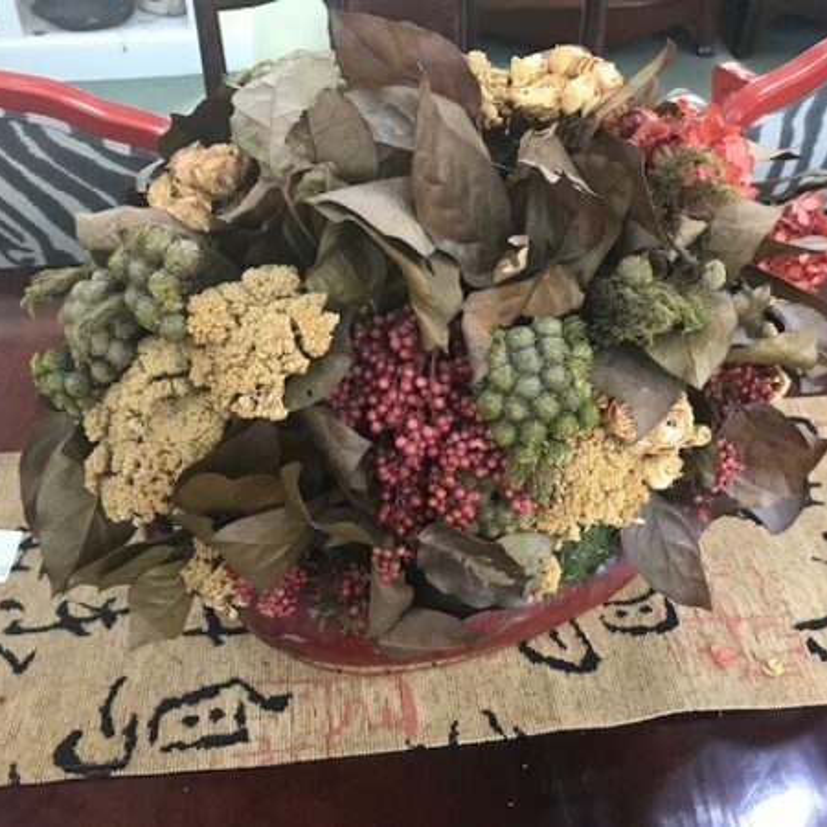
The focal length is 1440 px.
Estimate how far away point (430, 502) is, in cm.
87.5
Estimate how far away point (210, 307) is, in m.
0.846
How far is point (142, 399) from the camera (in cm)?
86.8
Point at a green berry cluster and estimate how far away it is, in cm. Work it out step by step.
Location: (114, 311)
Endpoints: (39, 390), (188, 234)
Apparent size = √((188 − 39)² + (390 − 234)²) = 216 px
True size ≈ 13.1 cm
Depth = focal length × true size ÷ apparent size = 1440 × 13.1 ÷ 216 = 87.3 cm
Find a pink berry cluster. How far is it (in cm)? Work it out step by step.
Location: (419, 432)
Endpoints: (386, 313), (443, 521)
Apparent size = √((443 − 386)² + (521 − 313)²) = 216 px
True size ≈ 12.9 cm
Depth = focal length × true size ÷ apparent size = 1440 × 12.9 ÷ 216 = 86.0 cm
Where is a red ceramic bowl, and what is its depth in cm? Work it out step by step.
Location: (487, 625)
Endpoints: (263, 640), (634, 574)
Apparent size = √((634 − 263)² + (640 − 574)²) = 377 px
True size ≈ 27.3 cm
Depth = focal length × true size ÷ apparent size = 1440 × 27.3 ÷ 377 = 104.3 cm
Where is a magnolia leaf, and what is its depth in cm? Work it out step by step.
Location: (458, 190)
Endpoints: (423, 90), (487, 272)
Apparent size = √((487 − 423)² + (272 − 90)²) = 193 px
True size ≈ 11.7 cm
Depth = focal length × true size ÷ apparent size = 1440 × 11.7 ÷ 193 = 87.3 cm
